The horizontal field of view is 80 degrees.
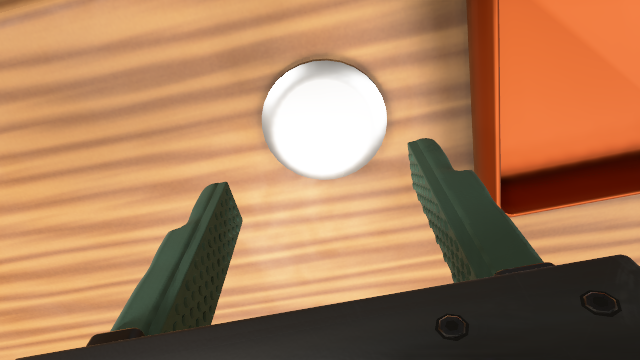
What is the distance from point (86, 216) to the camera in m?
0.235

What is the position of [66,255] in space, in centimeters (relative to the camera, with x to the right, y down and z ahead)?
(-16.6, 5.0, 25.0)

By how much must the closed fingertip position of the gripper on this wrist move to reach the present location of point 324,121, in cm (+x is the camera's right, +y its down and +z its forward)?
(0.2, -3.2, 4.5)

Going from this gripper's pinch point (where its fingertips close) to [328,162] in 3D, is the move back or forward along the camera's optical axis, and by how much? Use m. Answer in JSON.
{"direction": "forward", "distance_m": 0.056}

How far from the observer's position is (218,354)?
6.2 cm

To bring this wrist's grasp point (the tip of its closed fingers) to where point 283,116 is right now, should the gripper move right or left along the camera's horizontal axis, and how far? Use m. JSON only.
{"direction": "left", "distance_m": 0.019}

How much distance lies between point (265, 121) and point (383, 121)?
6.2 cm

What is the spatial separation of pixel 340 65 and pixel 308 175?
0.063 meters

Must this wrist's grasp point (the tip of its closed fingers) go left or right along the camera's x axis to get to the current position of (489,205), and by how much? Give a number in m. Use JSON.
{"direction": "right", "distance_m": 0.044}

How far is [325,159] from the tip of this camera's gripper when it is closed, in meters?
0.057

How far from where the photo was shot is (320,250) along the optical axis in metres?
0.247

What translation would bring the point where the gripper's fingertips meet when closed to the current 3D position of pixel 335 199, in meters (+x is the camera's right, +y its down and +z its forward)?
(0.009, 0.010, 0.076)

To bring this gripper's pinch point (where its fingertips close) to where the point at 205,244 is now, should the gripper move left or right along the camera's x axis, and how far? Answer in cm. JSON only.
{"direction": "left", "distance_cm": 3.6}

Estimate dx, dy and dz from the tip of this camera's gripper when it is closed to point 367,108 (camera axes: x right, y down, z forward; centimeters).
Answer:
(2.4, -3.8, 4.2)

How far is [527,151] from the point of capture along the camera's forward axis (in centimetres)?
21.0

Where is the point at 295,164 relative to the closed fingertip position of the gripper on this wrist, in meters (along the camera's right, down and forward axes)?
(-0.014, -0.010, 0.057)

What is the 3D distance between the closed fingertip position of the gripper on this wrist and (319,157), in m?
0.057

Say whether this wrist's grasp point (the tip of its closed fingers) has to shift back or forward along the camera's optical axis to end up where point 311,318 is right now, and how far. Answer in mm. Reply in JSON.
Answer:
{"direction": "back", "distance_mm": 89}

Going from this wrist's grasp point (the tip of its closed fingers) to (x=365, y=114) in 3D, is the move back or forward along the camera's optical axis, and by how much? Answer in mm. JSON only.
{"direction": "forward", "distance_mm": 43}

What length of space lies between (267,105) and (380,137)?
6.2 centimetres
